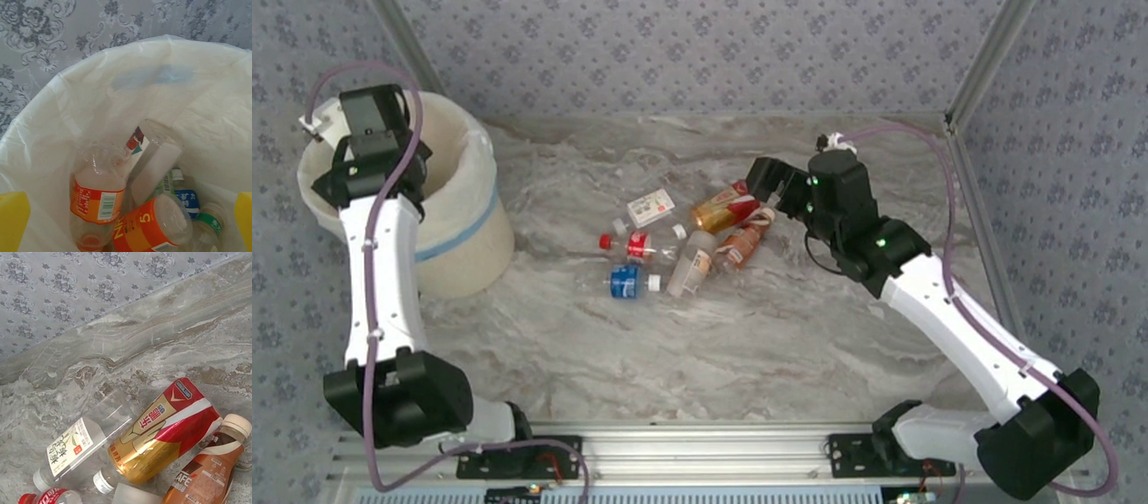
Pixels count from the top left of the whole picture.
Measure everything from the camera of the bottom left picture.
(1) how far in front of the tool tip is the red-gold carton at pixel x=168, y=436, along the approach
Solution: 19.7 cm in the pointing direction.
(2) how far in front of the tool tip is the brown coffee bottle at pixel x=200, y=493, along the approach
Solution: 13.7 cm in the pointing direction.
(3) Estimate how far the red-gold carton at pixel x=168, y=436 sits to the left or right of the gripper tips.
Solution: Probably 6.2 cm right.
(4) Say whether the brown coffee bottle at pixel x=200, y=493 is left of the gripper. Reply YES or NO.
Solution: NO.
